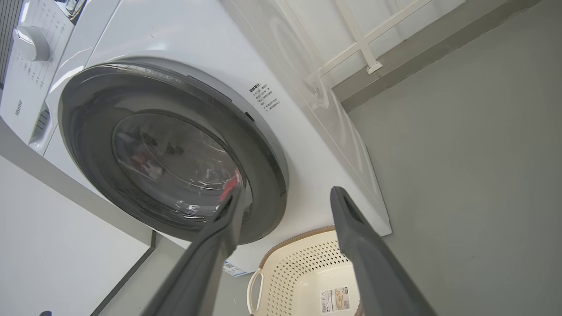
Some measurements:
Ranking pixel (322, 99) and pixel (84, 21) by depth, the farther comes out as pixel (322, 99).
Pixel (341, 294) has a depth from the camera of 22 inches.
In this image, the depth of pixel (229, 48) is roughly 12 inches.
